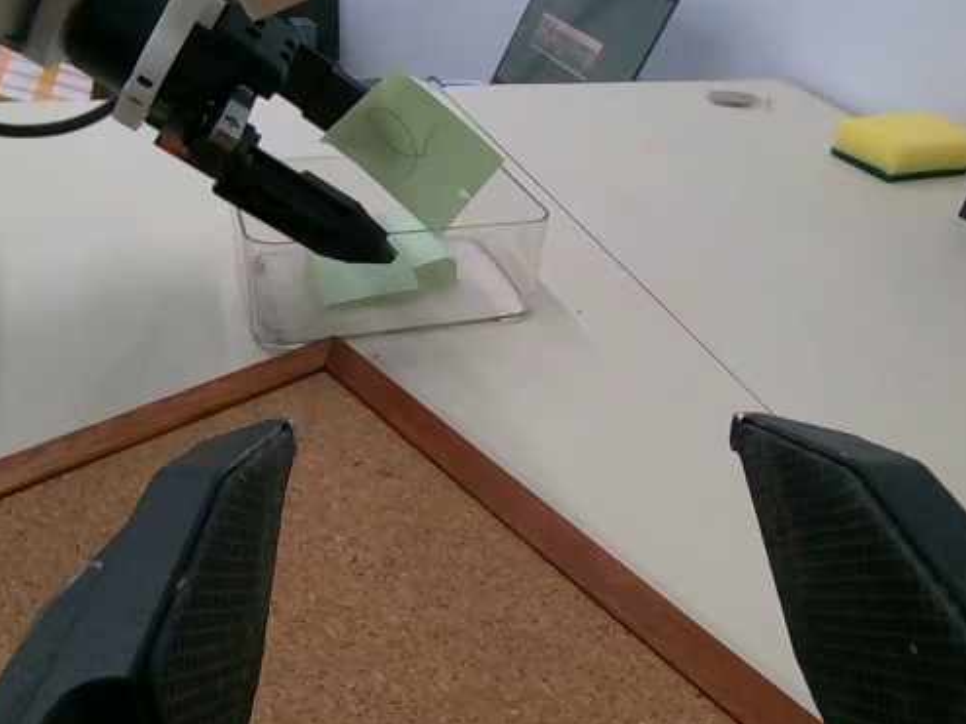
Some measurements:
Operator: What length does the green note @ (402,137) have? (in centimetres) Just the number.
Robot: 6.5
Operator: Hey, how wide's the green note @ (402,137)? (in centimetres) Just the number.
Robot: 4.5
